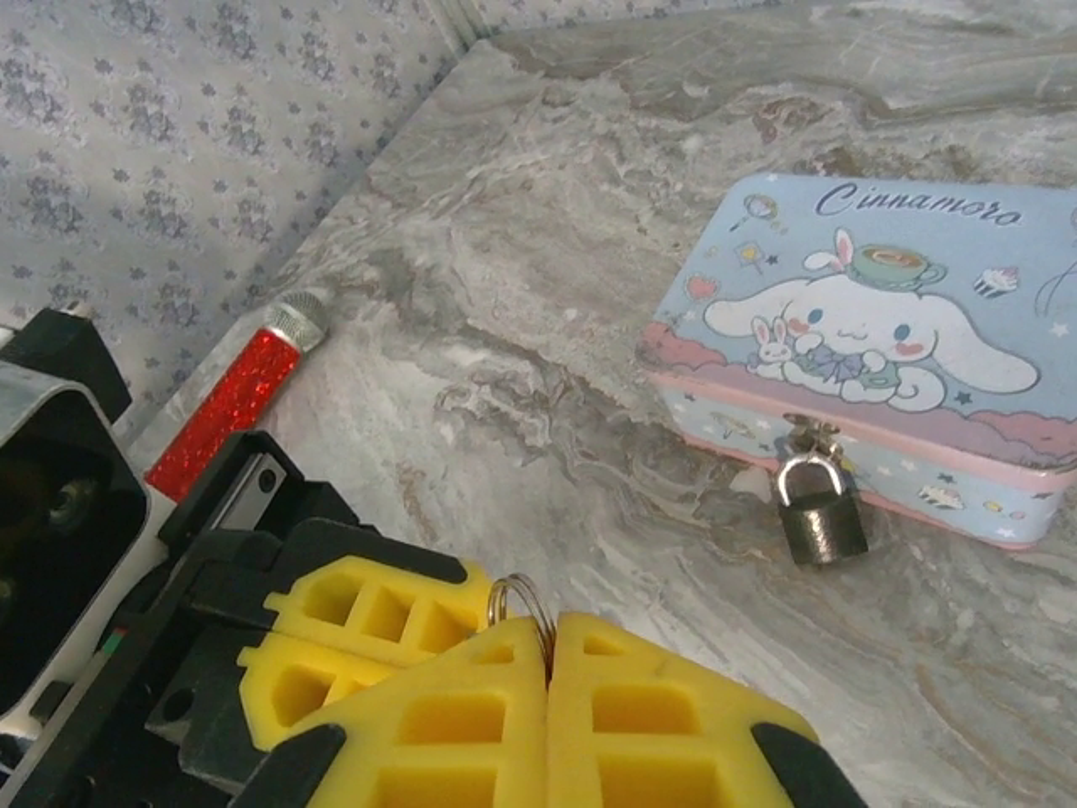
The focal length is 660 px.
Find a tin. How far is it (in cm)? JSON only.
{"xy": [892, 318], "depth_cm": 26.3}
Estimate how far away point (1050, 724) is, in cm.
23.4
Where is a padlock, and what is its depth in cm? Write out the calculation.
Location: (825, 531)
Edges: (802, 453), (832, 562)
Apparent span = √((832 - 802)² + (562 - 453)²) = 113 px
True span ≈ 5.0 cm
Depth = focal length · true span / apparent span = 660 · 5.0 / 113 = 29.2 cm
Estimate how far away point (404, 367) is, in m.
0.490
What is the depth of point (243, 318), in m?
0.619
